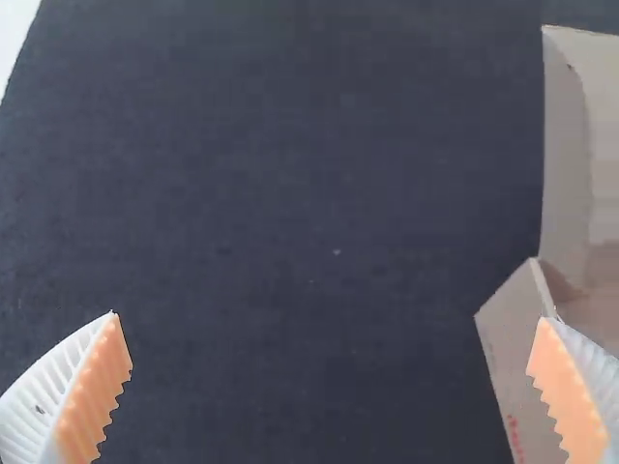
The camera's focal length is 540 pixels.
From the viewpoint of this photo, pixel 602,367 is 4 in away.
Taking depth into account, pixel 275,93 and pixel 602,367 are 15 in apart.
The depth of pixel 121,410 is 11 in.
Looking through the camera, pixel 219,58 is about 17 in away.
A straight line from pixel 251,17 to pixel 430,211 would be 10 in long.
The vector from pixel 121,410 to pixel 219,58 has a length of 12 in.
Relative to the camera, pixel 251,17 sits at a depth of 18 in.
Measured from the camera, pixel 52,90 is 16 in away.
